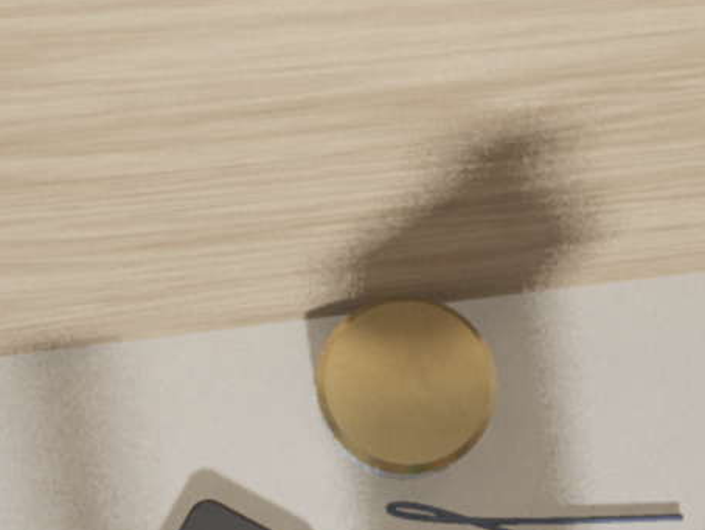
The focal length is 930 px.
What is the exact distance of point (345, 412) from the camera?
16.63 inches

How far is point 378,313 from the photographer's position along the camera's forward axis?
1.436ft

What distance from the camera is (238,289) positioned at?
0.410 metres

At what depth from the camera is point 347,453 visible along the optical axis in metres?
0.426

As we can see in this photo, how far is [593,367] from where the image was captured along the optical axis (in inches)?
18.42

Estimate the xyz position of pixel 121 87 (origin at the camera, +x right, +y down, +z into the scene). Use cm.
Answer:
(-5.8, -4.4, 23.8)

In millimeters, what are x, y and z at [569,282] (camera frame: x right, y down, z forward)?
(110, 9, 470)

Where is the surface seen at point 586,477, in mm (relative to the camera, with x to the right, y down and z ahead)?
(115, 105, 450)

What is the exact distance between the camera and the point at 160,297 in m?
0.406

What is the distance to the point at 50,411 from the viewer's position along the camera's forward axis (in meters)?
0.454

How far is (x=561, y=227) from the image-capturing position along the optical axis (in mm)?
387

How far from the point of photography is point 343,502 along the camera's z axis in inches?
17.46
